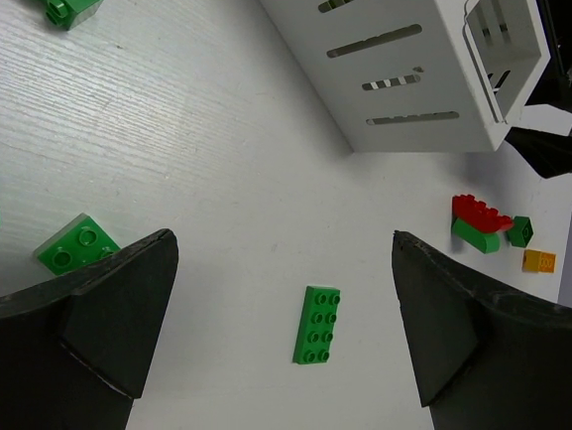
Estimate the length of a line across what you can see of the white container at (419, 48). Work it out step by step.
Actual span: about 18.7 cm
Edge pixels: (292, 52), (547, 52)
Span in the image = 547 - 292 = 255 px
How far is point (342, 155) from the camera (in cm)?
34.4
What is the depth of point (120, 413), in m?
0.104
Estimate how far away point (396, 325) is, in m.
0.408
